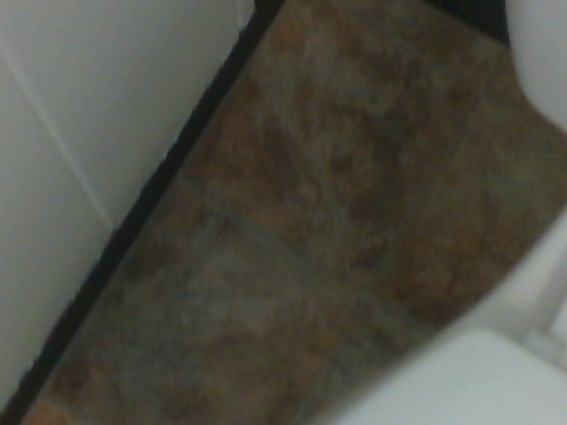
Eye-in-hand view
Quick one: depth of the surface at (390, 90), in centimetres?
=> Around 96.8 centimetres.
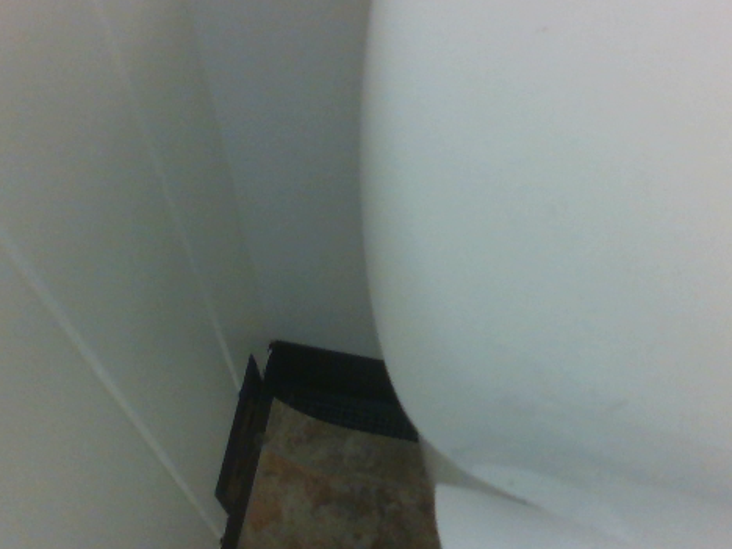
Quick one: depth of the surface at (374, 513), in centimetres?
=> Around 87.6 centimetres.
